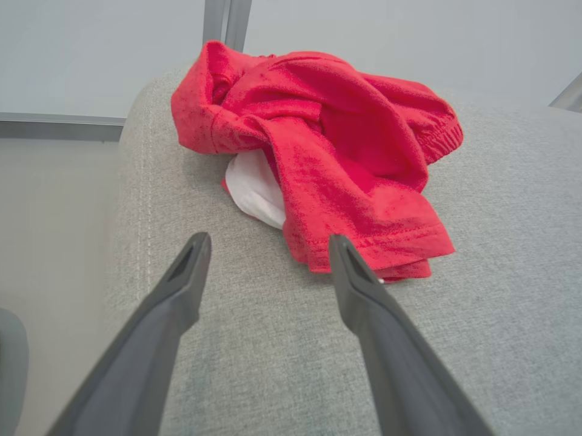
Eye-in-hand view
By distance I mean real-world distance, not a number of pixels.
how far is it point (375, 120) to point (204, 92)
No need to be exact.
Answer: Around 0.09 meters
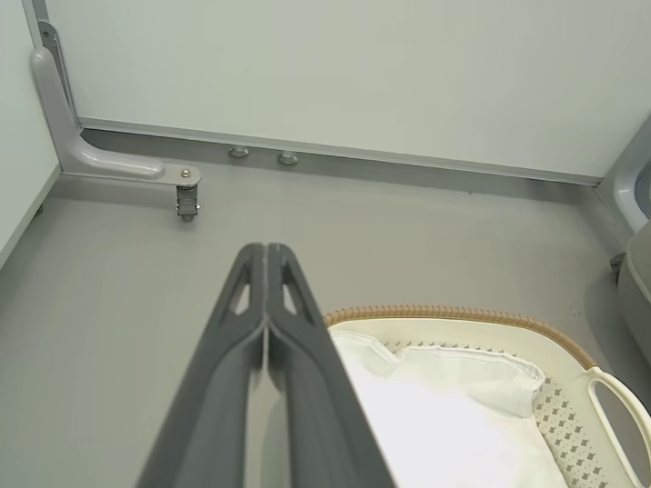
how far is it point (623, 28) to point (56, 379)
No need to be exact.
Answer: Around 0.88 meters
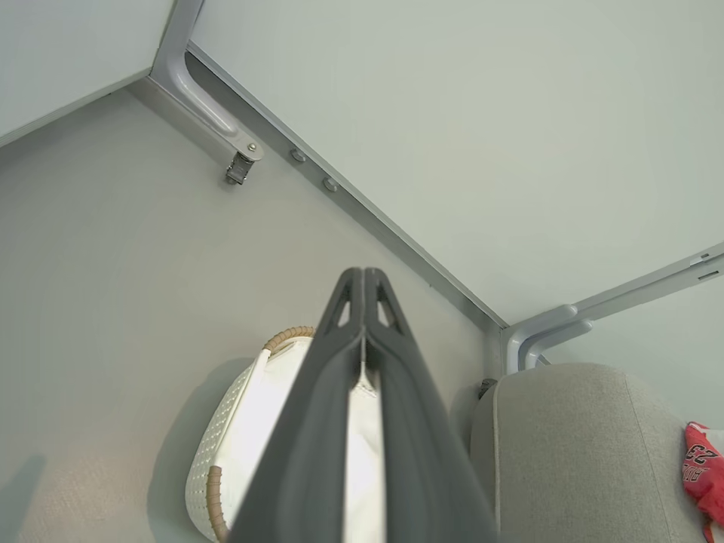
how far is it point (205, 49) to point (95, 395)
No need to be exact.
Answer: Around 0.58 meters
